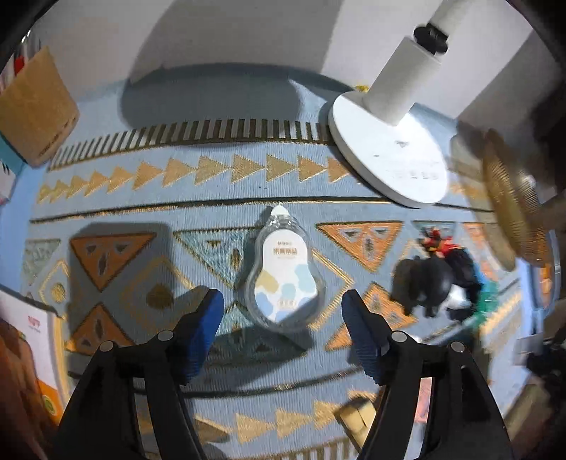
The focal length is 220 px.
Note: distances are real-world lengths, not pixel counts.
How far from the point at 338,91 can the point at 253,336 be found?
10.88 inches

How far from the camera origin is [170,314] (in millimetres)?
117

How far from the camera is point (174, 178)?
0.147 metres

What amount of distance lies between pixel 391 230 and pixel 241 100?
0.190m

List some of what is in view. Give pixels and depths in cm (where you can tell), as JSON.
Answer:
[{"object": "patterned mat", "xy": [141, 198], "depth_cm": 13.7}, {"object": "clear case", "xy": [284, 274]}]

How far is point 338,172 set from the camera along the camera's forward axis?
17.7cm

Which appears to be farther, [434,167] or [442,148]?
[442,148]

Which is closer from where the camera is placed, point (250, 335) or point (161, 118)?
point (250, 335)

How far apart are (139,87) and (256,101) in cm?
14.9

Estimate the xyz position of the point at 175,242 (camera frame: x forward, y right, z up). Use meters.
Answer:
(0.133, -0.070, -0.004)

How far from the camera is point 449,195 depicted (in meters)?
0.207

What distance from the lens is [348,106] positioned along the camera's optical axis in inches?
7.49

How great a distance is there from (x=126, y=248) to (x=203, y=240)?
0.058 metres

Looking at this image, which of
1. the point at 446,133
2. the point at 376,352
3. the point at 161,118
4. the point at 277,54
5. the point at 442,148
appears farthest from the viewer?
the point at 446,133

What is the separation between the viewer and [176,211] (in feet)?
0.458

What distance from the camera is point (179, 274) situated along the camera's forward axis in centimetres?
12.7

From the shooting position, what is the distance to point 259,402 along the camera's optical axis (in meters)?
0.108

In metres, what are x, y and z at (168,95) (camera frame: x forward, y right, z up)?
(0.175, -0.121, 0.152)
